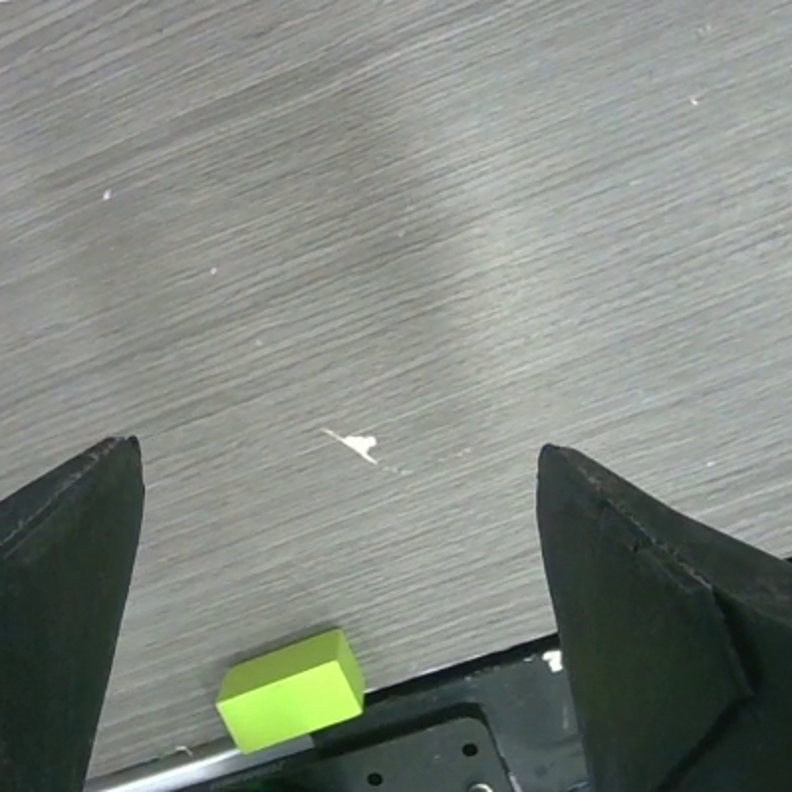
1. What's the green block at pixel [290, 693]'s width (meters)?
0.031 m.
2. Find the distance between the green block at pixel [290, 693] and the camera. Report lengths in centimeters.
31.8 cm.
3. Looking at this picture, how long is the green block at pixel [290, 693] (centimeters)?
5.4 cm.
